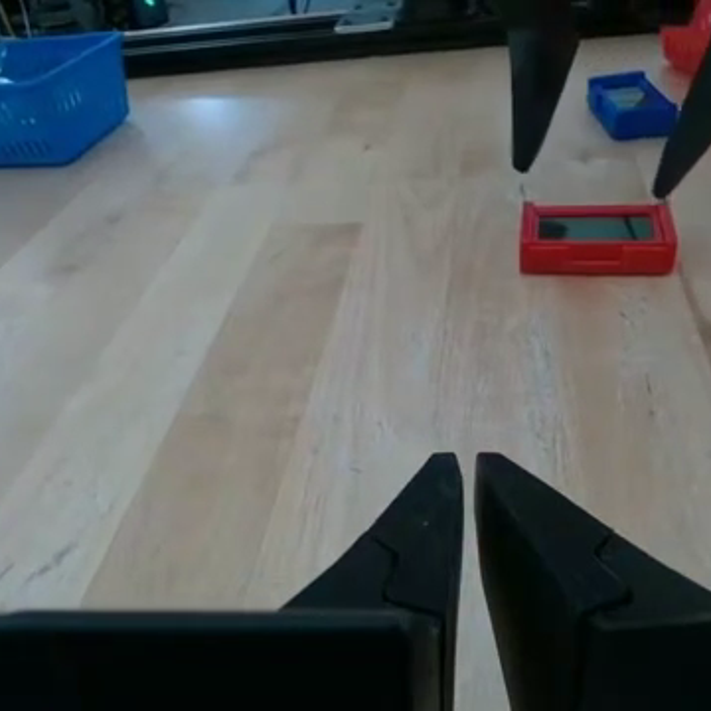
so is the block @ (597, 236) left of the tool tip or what no
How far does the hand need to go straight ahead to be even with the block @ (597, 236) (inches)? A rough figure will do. 7 inches
